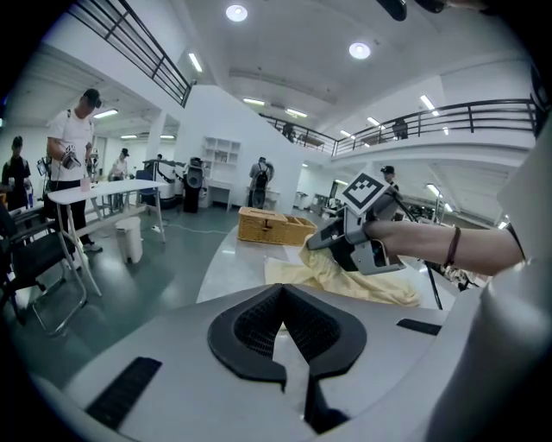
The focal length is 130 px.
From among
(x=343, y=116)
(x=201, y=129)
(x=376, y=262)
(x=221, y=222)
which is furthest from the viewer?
(x=343, y=116)

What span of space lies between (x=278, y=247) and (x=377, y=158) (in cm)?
409.9

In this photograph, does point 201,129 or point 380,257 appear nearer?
point 380,257

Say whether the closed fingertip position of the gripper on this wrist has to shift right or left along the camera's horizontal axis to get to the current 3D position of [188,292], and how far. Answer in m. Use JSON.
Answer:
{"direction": "left", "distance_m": 0.807}

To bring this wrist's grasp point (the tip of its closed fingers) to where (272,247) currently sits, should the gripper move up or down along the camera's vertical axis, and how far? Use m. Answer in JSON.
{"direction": "down", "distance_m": 0.047}

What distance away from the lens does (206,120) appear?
2893mm

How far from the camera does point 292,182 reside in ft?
13.094

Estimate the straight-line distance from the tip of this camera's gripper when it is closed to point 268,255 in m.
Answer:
0.302

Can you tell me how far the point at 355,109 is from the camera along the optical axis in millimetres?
4062

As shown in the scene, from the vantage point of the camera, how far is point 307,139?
5.117m

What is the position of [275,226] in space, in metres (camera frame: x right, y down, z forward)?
(-0.017, 0.025, 0.467)

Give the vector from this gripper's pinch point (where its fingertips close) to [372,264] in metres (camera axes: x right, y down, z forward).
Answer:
(0.128, 0.013, 0.055)

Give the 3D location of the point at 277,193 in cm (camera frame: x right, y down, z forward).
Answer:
(-8.3, -71.9, 357.7)

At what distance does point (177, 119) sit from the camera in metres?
2.584

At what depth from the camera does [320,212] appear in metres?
6.470

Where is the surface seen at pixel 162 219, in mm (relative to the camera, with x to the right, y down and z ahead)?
(-2107, 1, 1872)

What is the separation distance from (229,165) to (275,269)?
3.736 metres

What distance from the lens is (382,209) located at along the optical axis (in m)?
0.184

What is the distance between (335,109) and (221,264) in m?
8.251

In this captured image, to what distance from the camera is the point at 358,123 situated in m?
5.230

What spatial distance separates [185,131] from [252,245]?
4.451 m

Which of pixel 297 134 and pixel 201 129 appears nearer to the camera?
pixel 201 129

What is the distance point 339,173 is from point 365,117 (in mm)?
3212

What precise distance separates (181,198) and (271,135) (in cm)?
303.0

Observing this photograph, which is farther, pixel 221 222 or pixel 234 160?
pixel 234 160

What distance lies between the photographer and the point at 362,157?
353.1cm

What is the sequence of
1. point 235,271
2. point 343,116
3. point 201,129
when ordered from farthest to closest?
point 343,116 → point 201,129 → point 235,271
